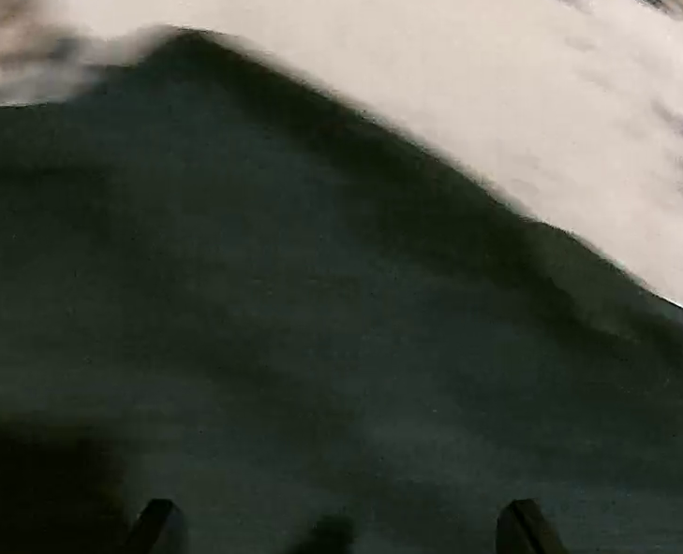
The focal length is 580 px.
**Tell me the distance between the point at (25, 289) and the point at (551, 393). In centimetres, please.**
About 17.8 cm, straight-line.

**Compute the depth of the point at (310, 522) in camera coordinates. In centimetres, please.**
Somewhere near 16.1 cm.

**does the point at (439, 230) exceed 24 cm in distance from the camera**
no

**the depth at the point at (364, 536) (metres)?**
Close to 0.162 m.

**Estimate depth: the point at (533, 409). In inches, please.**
Looks like 7.3 in.

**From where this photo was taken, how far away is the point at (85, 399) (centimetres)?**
It's 15.6 cm away.

